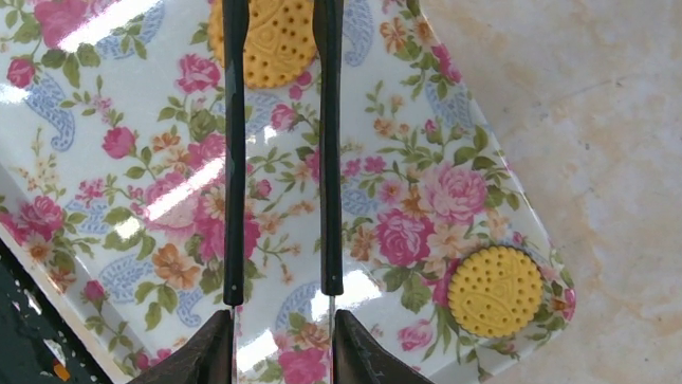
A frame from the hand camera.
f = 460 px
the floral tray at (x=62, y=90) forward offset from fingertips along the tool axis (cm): 12
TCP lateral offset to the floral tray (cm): 11 to the left
